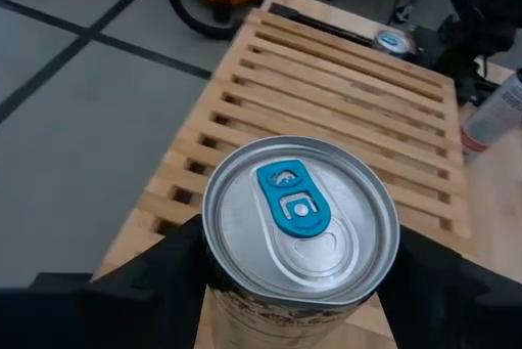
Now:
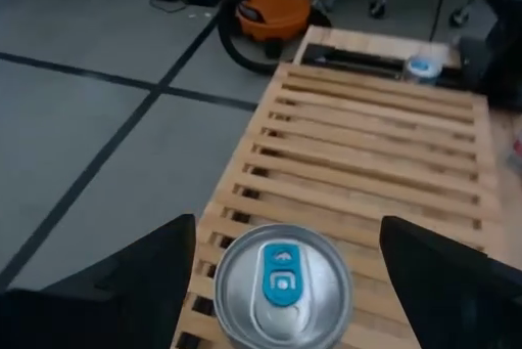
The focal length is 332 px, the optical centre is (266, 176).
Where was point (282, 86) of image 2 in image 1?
[255, 34]
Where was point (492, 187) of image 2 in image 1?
[460, 165]
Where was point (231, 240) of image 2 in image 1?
[193, 195]
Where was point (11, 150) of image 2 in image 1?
out of view
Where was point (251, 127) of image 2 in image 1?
[220, 73]
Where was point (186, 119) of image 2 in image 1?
[120, 73]
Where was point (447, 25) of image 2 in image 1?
[391, 20]
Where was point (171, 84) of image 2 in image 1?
[103, 31]
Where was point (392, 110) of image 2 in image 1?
[368, 76]
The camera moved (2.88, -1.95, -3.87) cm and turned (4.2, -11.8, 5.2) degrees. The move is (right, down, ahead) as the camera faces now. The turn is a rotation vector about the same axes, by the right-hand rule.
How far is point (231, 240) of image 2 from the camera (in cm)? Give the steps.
Match in image 1: (193, 195)
Lens distortion: small
Without the rotation = (193, 195) rotated by (-4.2, 11.8, -5.2) degrees = (265, 222)
Disparity in x = 265 - 231 = 34 px
Pixels from centre = 265 - 266 = -1 px
Depth = (focal length × move right - pixels from centre × move ahead) / disparity = (332 × 2.88 - (-1) × (-3.87)) / 34 = (956.16 - 3.87) / 34 = 952.29 / 34 = 28.0 cm
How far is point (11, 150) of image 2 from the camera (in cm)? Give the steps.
Match in image 1: out of view, so can't triangulate
Estimated depth ≈ 167.9 cm
